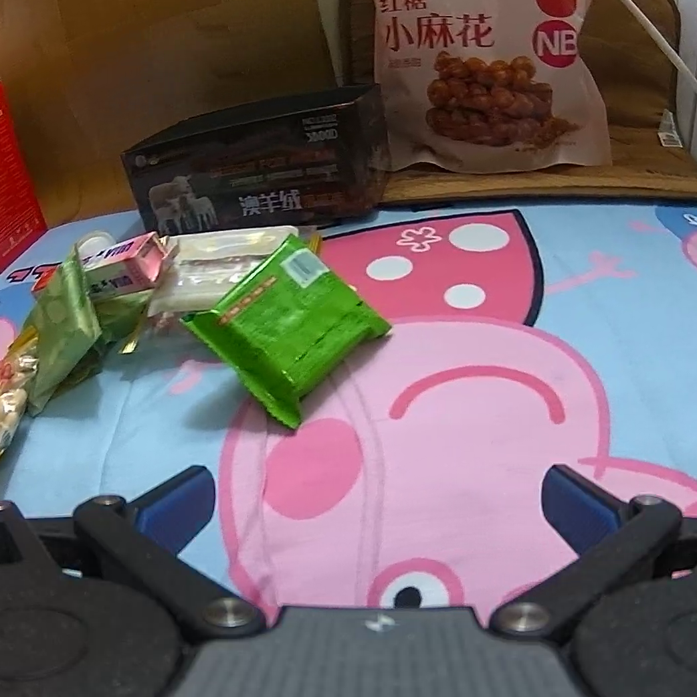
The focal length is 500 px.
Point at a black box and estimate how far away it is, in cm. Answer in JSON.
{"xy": [305, 158], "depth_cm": 33.8}
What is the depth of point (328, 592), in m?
0.16
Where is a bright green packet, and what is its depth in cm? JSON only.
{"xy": [289, 322], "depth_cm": 22.6}
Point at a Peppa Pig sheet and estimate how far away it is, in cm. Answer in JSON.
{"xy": [639, 346], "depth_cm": 23.3}
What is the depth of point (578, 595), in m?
0.06
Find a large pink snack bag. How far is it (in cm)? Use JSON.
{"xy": [487, 86], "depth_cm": 36.5}
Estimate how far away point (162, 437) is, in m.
0.22
